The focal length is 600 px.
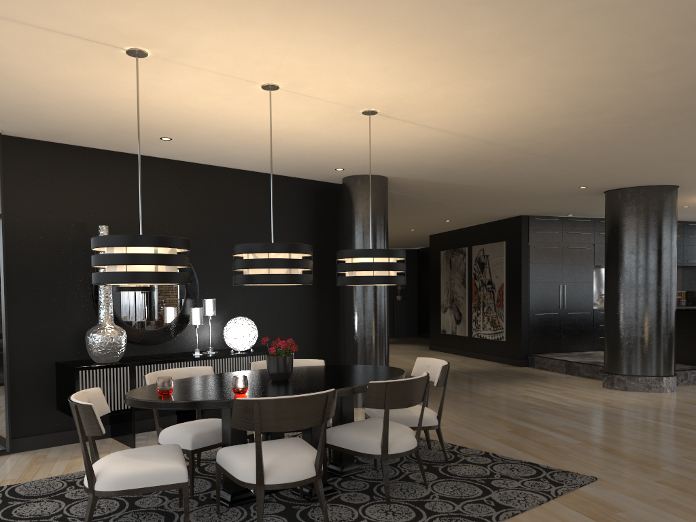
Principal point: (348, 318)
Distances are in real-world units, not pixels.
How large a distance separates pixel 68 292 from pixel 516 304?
784 cm

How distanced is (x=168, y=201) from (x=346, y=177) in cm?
211

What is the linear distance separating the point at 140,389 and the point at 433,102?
2.85 m

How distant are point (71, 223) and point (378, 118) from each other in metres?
2.95

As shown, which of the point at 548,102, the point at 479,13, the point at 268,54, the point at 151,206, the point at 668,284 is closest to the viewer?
the point at 479,13

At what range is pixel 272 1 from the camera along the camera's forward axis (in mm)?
2835

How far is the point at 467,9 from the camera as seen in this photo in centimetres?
294

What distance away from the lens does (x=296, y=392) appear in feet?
11.7

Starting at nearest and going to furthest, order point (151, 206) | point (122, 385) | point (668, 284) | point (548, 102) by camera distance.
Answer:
point (548, 102), point (122, 385), point (151, 206), point (668, 284)

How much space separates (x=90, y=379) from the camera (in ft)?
16.5

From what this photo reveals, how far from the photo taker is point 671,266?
26.0 feet

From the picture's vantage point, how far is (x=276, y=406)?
10.5 feet

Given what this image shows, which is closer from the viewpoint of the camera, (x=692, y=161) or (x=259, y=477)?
(x=259, y=477)

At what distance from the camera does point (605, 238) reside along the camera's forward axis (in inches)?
328

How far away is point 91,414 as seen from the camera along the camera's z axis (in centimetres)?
307

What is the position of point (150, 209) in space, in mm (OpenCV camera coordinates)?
(-1959, -1086, 5952)

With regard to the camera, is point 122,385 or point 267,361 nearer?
point 267,361

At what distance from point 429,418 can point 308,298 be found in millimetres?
3018

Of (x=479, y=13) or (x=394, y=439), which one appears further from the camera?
(x=394, y=439)

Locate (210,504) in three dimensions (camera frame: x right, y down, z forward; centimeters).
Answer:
(-88, 119, 383)

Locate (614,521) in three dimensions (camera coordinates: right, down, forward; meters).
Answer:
(1.56, 1.19, 3.52)

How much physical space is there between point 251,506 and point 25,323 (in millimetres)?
2897

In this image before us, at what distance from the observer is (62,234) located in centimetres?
543
